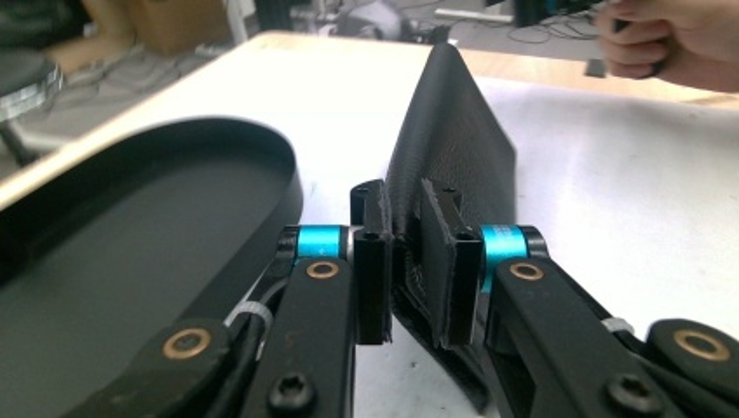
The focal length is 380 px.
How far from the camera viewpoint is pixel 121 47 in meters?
2.247

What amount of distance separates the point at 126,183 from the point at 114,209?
2.6 cm

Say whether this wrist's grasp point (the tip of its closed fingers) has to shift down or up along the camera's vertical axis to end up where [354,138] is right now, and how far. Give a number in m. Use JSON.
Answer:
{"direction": "up", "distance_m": 0.066}

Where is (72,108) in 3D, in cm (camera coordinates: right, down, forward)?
(-142.0, -47.9, 179.0)

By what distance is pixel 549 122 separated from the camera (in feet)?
1.022

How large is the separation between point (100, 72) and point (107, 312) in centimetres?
247.8

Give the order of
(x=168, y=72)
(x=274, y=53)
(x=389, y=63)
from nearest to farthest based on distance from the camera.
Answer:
(x=389, y=63) < (x=274, y=53) < (x=168, y=72)

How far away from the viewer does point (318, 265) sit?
75 millimetres

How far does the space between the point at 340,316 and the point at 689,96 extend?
0.413 m

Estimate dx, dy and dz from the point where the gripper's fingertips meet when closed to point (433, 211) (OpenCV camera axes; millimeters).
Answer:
(6, -7, -19)

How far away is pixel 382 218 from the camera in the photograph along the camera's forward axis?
0.092m

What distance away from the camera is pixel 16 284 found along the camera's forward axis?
217 mm

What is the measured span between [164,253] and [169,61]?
7.673ft

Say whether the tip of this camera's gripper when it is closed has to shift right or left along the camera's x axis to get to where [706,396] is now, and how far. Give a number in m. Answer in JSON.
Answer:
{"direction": "right", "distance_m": 0.035}

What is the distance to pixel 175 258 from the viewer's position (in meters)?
0.226

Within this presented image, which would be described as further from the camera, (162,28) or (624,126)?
(162,28)

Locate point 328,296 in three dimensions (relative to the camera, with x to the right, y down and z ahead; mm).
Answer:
(-7, 15, 66)

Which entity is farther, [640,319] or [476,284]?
[640,319]

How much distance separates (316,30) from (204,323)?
89.18 inches

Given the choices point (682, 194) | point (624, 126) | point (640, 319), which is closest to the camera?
point (640, 319)

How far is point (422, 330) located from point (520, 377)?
34mm

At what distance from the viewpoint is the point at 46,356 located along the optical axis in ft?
0.604

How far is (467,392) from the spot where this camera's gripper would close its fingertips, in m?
0.088

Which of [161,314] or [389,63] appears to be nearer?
[161,314]

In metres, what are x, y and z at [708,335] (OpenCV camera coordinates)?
(0.052, 0.020, 0.058)

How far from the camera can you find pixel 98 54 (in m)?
2.171

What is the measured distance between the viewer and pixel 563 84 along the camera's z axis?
382 millimetres
